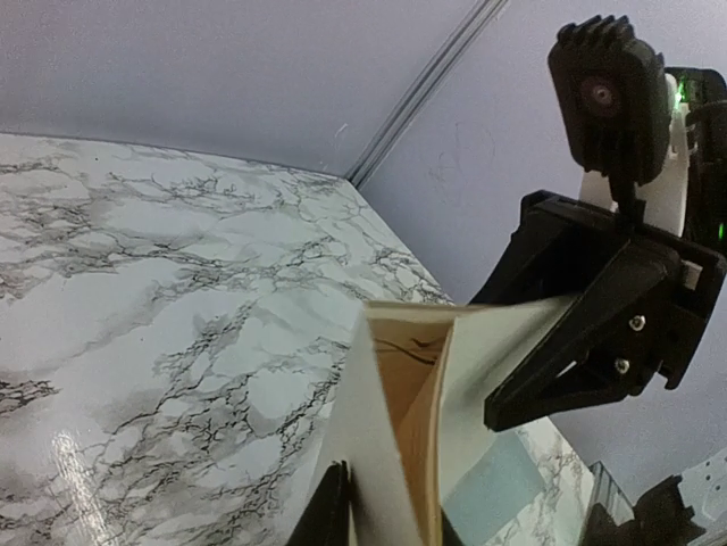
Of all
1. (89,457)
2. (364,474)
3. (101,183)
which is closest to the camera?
(364,474)

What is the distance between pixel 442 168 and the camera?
0.693m

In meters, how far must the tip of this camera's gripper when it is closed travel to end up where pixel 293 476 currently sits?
0.186

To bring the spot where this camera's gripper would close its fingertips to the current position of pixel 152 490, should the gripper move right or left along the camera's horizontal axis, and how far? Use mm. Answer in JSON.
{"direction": "left", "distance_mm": 131}

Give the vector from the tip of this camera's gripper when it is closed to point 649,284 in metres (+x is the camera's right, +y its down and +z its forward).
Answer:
(0.095, -0.052, 0.016)

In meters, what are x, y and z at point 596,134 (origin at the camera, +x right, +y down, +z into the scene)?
(0.079, -0.051, 0.111)

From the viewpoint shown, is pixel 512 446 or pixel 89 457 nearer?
pixel 89 457

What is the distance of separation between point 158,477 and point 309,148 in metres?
0.588

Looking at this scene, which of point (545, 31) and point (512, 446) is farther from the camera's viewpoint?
point (545, 31)

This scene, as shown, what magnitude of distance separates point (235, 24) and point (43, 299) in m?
0.394

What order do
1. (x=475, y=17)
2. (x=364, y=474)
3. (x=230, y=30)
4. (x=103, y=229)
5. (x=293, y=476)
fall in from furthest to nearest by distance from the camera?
(x=475, y=17)
(x=230, y=30)
(x=103, y=229)
(x=293, y=476)
(x=364, y=474)

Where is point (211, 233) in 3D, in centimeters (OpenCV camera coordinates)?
(-16.9, -5.0, 38.5)

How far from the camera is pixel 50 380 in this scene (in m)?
0.182

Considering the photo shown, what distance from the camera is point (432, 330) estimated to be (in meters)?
0.100

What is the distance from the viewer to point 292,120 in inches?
23.03

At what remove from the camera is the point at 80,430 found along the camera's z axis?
176mm

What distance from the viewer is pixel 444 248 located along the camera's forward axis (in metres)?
0.699

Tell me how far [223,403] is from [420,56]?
663 mm

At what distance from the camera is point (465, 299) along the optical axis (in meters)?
0.677

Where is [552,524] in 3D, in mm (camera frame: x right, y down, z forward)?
(213, 285, 353)

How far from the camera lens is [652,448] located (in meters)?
0.479

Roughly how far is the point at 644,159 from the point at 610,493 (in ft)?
2.057

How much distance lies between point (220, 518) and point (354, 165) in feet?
2.275

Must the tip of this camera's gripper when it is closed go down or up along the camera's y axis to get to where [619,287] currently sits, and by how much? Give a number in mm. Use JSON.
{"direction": "up", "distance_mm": 51}

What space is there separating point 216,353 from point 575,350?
0.262 meters

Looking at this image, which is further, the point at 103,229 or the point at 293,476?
the point at 103,229

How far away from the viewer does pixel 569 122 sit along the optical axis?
121mm
